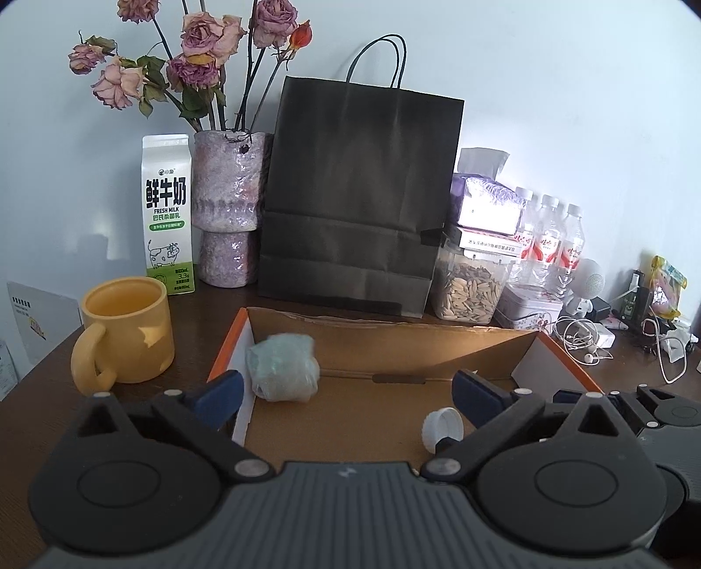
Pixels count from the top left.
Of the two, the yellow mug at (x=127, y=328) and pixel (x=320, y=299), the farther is pixel (x=320, y=299).
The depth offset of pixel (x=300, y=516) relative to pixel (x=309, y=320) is -258 mm.
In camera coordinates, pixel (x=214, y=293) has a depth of 472 mm.
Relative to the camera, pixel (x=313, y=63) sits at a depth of 441 mm.
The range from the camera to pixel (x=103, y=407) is 71 mm.
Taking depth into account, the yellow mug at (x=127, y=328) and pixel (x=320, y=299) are 292 mm apart.
